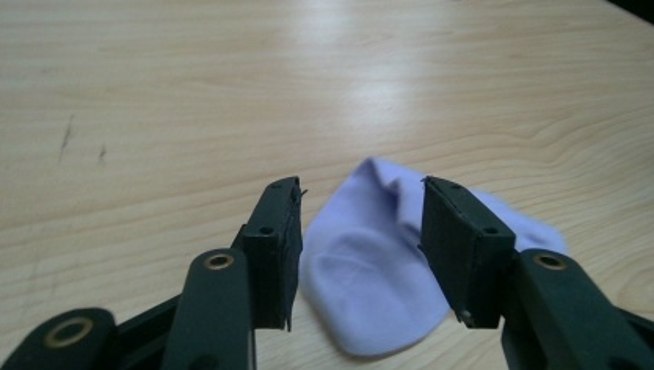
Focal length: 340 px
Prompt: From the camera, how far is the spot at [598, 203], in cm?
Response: 21.9cm.

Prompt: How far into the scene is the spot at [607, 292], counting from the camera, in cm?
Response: 17.7cm.

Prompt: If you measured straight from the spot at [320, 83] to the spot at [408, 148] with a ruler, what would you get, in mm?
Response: 89mm.

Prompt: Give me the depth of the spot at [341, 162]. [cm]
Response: 21.5cm.

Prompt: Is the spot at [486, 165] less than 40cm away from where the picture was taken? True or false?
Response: True.

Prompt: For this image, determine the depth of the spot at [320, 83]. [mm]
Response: 267mm.

